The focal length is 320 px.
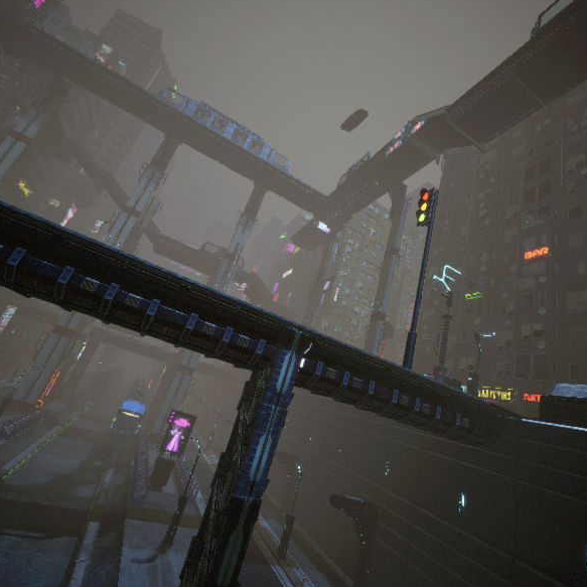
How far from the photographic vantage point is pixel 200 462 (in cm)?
4038

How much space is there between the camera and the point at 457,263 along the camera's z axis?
39.7 meters

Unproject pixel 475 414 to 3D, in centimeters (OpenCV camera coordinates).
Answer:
(913, 602, 1605)

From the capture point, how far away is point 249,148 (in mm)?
49237

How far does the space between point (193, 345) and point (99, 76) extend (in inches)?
1914

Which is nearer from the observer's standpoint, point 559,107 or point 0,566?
point 0,566

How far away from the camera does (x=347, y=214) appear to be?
54.3 metres

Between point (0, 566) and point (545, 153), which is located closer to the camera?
point (0, 566)

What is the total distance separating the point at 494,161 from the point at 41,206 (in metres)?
91.0

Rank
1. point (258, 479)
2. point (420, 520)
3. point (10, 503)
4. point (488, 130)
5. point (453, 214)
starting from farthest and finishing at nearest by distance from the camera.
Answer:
point (453, 214)
point (488, 130)
point (10, 503)
point (420, 520)
point (258, 479)

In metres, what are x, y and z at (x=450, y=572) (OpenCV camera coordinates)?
(7.98, 14.10, 16.59)

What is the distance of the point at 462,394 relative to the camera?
15.6m

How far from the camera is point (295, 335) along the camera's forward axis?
12983 mm

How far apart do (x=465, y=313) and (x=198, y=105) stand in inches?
1813

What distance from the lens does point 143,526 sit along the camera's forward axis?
821 inches

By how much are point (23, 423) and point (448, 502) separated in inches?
1407

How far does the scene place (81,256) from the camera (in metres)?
10.3

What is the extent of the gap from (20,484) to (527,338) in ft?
133

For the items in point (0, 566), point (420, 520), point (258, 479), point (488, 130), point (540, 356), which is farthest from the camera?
point (488, 130)

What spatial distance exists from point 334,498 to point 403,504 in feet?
14.1

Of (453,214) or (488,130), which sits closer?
(488,130)

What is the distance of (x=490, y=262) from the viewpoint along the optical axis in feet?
111

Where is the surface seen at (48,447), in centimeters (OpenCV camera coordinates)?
(-2407, 1511, 3306)
